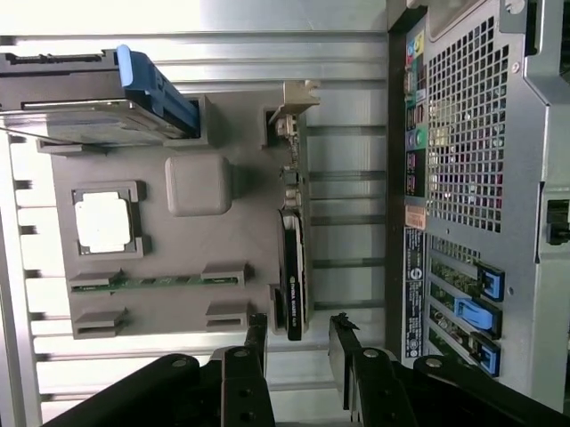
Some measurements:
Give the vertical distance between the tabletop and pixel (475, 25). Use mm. Relative to the tabletop, the height of pixel (475, 25) is 114 millimetres.
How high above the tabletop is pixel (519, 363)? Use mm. Pixel (519, 363) is 162 millimetres above the tabletop.
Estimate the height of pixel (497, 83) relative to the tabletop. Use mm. Pixel (497, 83) is 132 millimetres above the tabletop.
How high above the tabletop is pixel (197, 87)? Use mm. Pixel (197, 87) is 0 millimetres above the tabletop.
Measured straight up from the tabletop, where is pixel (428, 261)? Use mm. Measured up from the tabletop, pixel (428, 261) is at 21 millimetres.
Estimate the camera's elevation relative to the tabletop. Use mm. The lens's height over the tabletop is 313 millimetres.
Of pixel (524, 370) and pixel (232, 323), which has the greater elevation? The one that's higher is pixel (524, 370).
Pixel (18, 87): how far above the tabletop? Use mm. Pixel (18, 87) is 157 millimetres above the tabletop.
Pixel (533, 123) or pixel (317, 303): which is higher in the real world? The one that's higher is pixel (533, 123).
